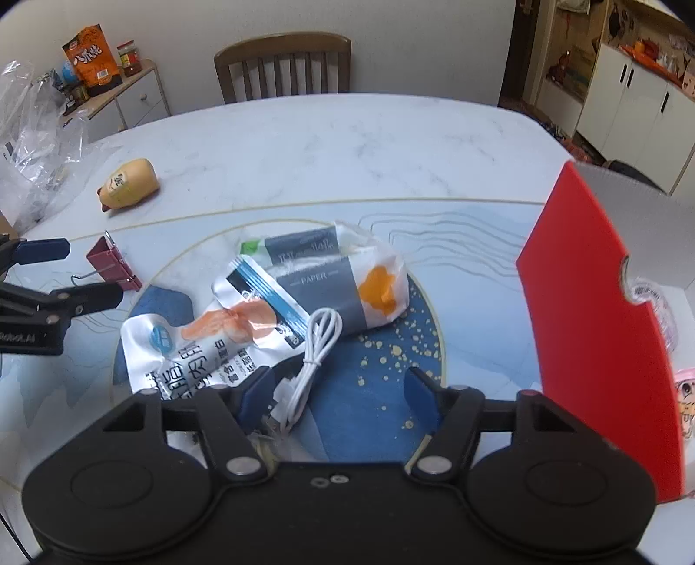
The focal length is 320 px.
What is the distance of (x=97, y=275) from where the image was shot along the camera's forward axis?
258 mm

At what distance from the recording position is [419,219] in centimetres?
28.3

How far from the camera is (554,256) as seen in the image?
0.619ft

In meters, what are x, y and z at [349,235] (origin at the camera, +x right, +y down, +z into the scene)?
(0.005, -0.036, 0.187)

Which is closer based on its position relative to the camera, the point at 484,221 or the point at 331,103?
the point at 484,221

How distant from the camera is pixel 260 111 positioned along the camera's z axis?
1.434 feet

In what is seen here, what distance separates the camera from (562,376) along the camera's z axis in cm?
16.6

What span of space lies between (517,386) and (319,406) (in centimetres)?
13.4

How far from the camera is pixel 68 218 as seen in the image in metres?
0.321

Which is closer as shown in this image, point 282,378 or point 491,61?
point 282,378

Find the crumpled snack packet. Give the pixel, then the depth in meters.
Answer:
[191, 343], 0.171 meters

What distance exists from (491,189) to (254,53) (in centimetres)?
95.8

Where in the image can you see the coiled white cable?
(315, 347)

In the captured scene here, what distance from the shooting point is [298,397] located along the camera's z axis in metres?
0.171

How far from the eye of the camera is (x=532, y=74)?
2.006 meters

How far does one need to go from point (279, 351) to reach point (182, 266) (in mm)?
142

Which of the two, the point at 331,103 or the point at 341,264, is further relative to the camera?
the point at 331,103

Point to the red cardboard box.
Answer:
(591,313)

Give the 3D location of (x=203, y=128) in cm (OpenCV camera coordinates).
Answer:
(-21.3, -25.9, 41.8)

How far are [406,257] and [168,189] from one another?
0.284 metres
